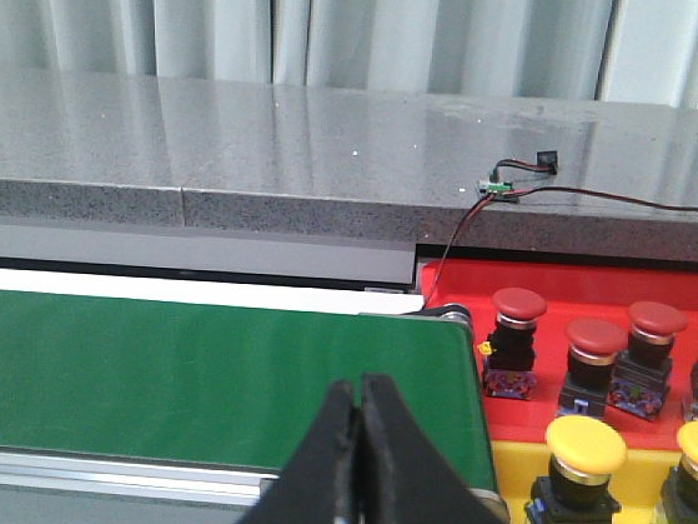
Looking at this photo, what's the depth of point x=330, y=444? Approx. 0.087 meters.
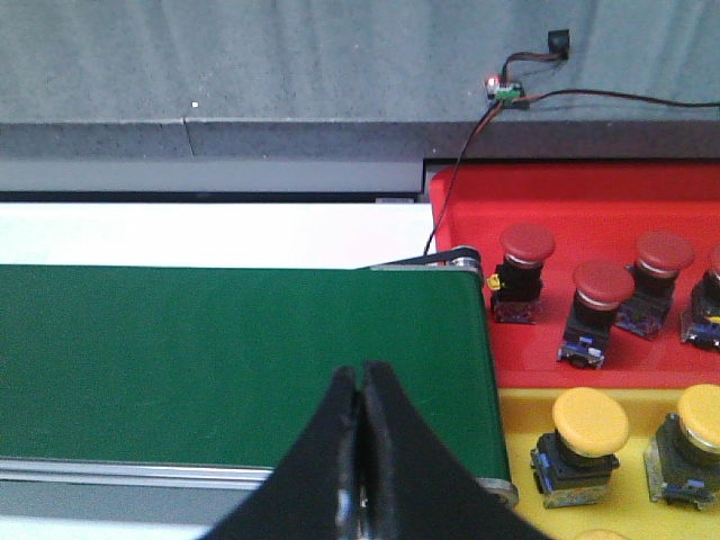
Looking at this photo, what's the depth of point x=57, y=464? Approx. 0.294 meters.
